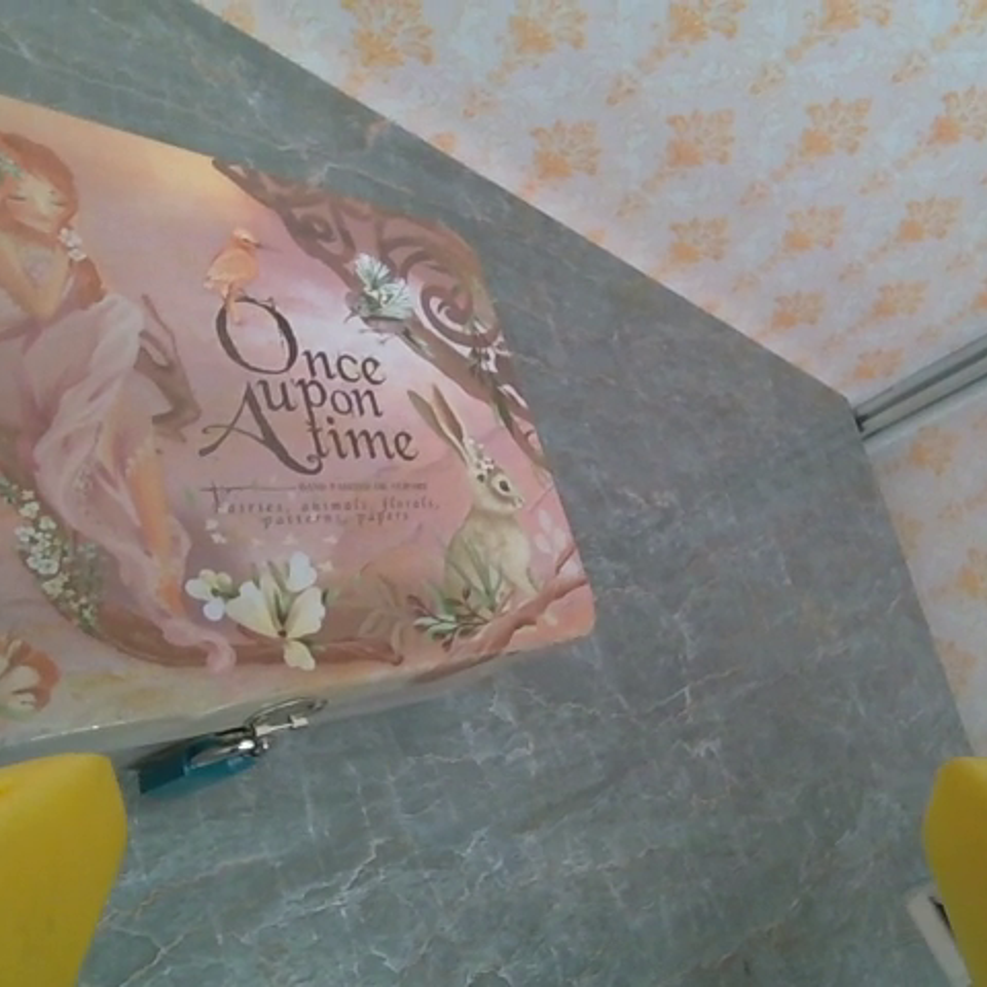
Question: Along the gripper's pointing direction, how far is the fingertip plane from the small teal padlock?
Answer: approx. 0.097 m

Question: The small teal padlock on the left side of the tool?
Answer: yep

